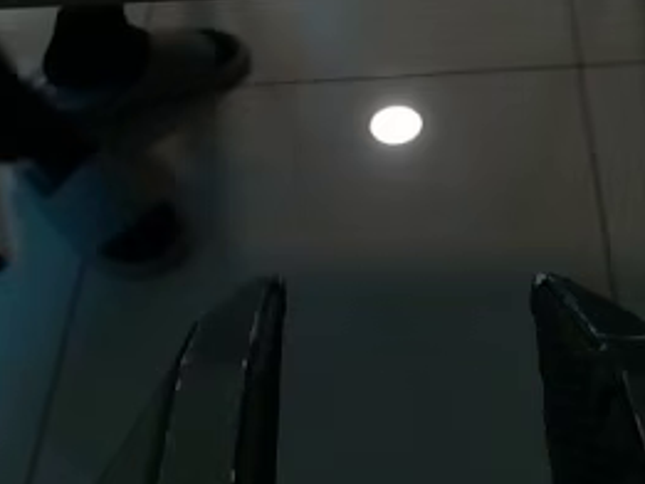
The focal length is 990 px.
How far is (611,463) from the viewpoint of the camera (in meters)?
0.084

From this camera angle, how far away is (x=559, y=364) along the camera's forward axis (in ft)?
0.331

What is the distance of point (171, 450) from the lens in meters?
0.079

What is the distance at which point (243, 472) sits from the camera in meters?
0.076

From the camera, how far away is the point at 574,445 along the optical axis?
96 millimetres

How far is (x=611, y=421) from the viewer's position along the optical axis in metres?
0.084

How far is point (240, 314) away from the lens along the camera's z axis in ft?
0.308

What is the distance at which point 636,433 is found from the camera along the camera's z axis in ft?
0.256

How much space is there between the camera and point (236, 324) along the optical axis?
0.302 feet
